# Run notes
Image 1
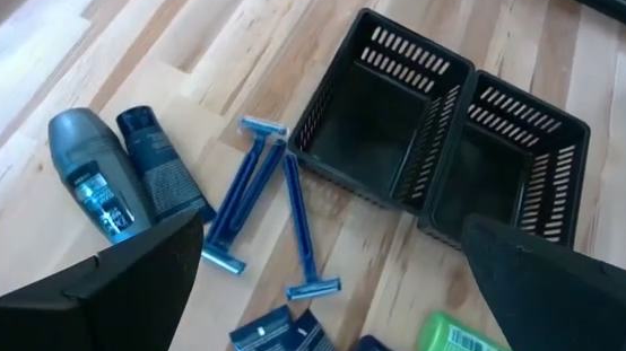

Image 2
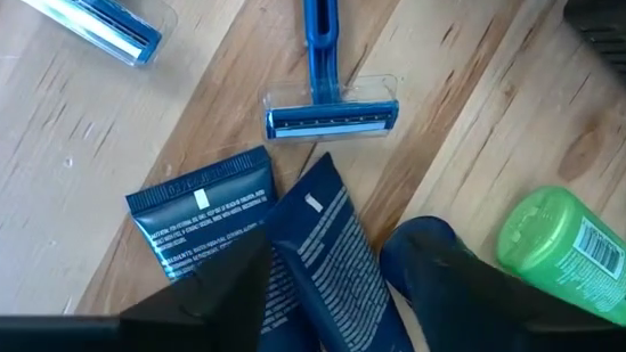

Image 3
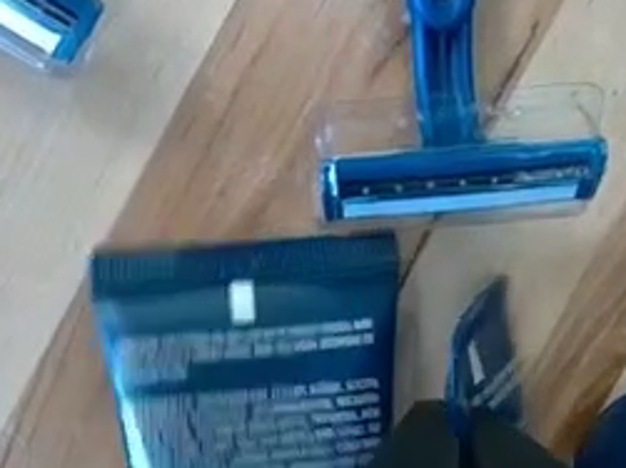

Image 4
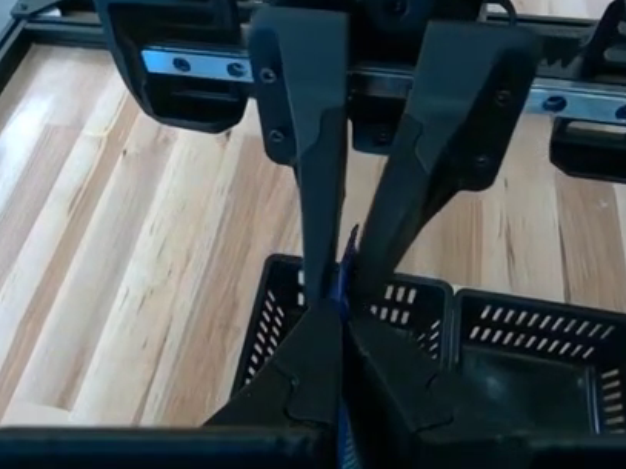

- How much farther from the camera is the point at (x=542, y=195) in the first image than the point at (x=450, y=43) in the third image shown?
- 8.1 inches
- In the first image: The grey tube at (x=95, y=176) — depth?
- 9.4 inches
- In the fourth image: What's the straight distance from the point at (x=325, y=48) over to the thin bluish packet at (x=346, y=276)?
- 2.6 inches
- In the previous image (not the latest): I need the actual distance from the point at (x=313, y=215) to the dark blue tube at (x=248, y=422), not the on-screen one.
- 1.3 inches
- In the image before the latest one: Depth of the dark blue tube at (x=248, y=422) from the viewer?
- 4.5 inches
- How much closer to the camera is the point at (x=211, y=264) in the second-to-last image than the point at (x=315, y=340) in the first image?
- 5.3 inches
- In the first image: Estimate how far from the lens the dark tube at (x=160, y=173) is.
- 10.5 inches
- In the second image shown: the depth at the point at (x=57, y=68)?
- 3.9 inches
